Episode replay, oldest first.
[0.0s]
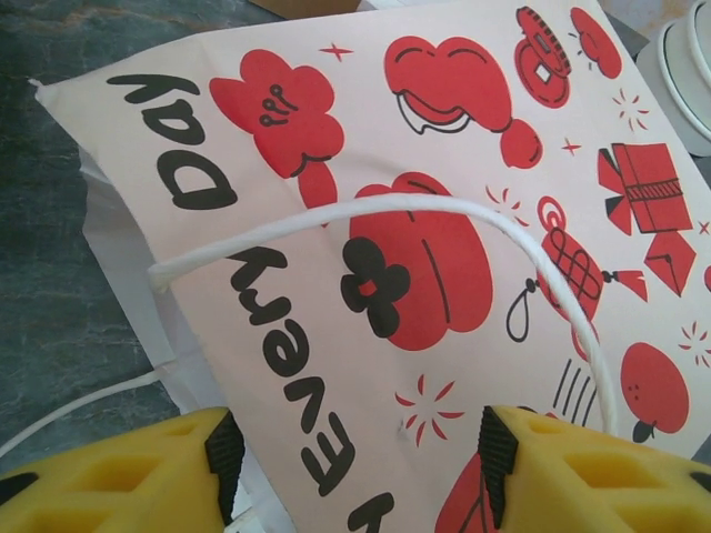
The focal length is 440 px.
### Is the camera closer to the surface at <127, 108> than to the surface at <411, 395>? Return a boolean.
true

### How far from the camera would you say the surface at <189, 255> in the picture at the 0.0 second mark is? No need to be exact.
approximately 10 centimeters

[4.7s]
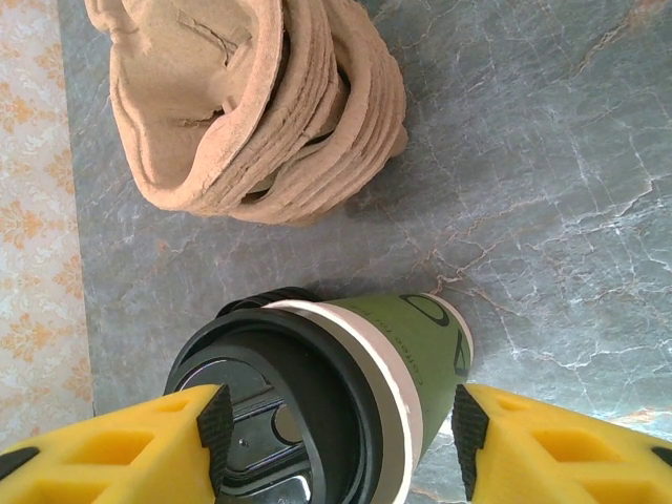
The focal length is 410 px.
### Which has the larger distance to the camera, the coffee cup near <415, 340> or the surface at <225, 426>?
the coffee cup near <415, 340>

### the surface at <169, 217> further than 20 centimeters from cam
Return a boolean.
true

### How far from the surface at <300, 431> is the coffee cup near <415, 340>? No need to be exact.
approximately 6 centimeters

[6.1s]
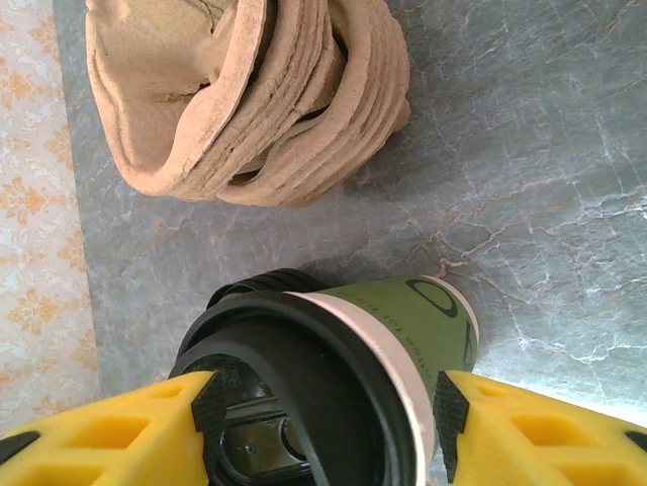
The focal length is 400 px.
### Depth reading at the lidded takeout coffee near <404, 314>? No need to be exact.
approximately 16 centimeters

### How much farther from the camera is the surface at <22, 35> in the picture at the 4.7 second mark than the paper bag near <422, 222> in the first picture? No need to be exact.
37 centimeters

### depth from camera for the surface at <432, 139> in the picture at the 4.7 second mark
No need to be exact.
approximately 23 centimeters

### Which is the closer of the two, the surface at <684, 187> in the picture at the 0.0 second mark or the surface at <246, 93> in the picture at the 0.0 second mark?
the surface at <246, 93> in the picture at the 0.0 second mark

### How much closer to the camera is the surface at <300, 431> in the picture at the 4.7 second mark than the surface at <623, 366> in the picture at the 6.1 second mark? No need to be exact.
5 centimeters

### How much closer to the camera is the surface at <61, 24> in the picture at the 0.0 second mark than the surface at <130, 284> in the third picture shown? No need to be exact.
19 centimeters

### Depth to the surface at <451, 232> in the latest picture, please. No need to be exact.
approximately 21 centimeters

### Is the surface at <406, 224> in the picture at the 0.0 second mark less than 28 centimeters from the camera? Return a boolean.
true

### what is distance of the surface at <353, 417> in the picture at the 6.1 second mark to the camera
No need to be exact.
approximately 12 centimeters

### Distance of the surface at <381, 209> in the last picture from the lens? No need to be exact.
approximately 23 centimeters

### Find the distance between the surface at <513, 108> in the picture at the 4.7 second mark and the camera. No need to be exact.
approximately 20 centimeters

